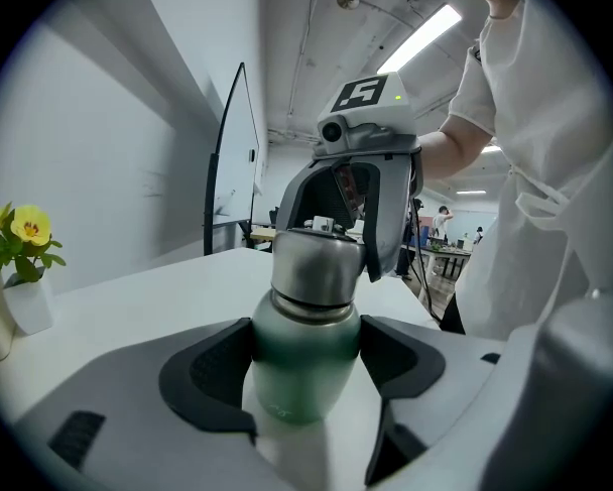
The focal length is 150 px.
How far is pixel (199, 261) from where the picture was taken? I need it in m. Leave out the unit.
0.372
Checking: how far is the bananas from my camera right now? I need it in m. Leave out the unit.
no bananas visible
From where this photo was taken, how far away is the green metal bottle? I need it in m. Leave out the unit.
0.076
